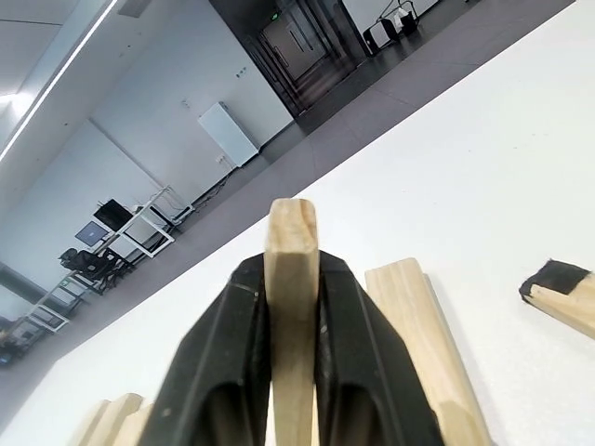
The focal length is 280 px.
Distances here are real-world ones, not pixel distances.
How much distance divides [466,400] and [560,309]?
0.185ft

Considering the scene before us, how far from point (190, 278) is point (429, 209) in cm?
41.7

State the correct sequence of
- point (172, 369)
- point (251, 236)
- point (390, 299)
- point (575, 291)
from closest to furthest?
point (172, 369) → point (575, 291) → point (390, 299) → point (251, 236)

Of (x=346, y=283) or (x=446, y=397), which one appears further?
(x=446, y=397)

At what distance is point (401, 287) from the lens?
17.7 cm

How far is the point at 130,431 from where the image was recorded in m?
0.258

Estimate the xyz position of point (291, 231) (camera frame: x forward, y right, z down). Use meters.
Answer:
(0.071, -0.001, -0.002)

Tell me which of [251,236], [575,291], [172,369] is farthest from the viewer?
[251,236]

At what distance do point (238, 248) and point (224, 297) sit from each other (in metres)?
0.395

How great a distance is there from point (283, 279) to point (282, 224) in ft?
0.051

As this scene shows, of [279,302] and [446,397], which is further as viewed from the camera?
[446,397]

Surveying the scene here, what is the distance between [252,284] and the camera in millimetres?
70

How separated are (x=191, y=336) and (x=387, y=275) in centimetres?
15.5

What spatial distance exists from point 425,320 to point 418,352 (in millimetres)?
19

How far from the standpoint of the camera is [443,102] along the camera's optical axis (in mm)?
357

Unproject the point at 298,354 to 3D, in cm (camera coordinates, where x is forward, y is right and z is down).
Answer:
(7.3, 0.1, 3.0)

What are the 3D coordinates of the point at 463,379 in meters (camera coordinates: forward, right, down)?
(0.126, 0.075, 0.063)

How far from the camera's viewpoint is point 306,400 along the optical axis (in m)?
0.079

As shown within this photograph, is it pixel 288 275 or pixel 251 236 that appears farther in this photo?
pixel 251 236

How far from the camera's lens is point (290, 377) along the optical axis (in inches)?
3.00

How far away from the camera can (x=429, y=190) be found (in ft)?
0.827

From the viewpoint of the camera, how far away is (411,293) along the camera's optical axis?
0.556 ft

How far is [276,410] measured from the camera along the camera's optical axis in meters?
0.081
